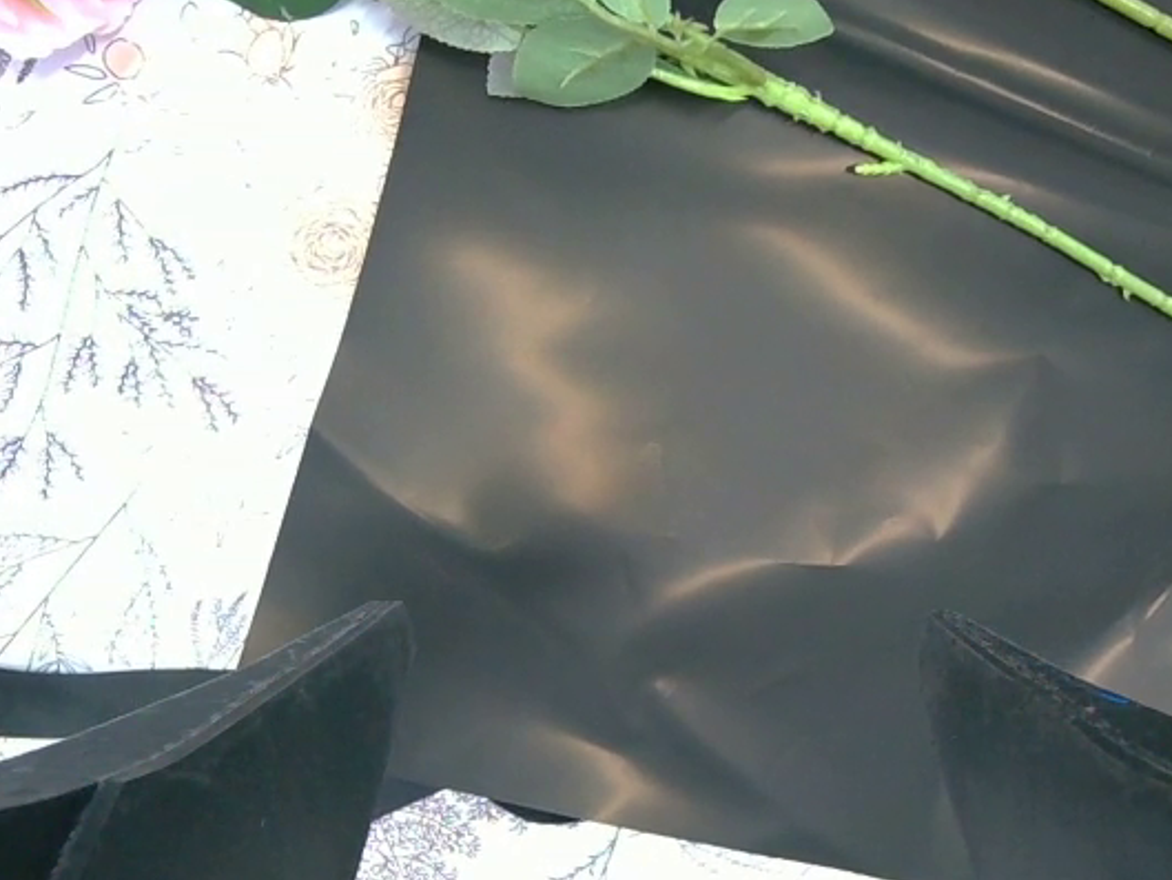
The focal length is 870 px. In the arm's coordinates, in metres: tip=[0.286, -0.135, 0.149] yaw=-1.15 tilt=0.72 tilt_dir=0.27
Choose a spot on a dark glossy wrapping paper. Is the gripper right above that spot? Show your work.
Dark glossy wrapping paper: at (694, 406)
Where the gripper would land: (613, 512)
Offset right in the image ≈ 0.025 m
Offset up in the image ≈ 0.032 m
Image right, in the arm's axes = (cos(yaw), sin(yaw)) = (cos(-1.15), sin(-1.15)) = (0.408, -0.913)
Image up, in the arm's axes = (-sin(yaw), cos(yaw)) = (0.913, 0.408)
Move = offset right · image right + offset up · image up = 0.025 · (0.408, -0.913) + 0.032 · (0.913, 0.408) = (0.039, -0.010) m
Goal = tip + move = (0.286, -0.135) + (0.039, -0.010) = (0.325, -0.145) m
Length of the move = √(0.039² + (-0.010)²) = 0.040 m
Lined up (within 0.02 m)? 0.040 ≥ 0.02, so no
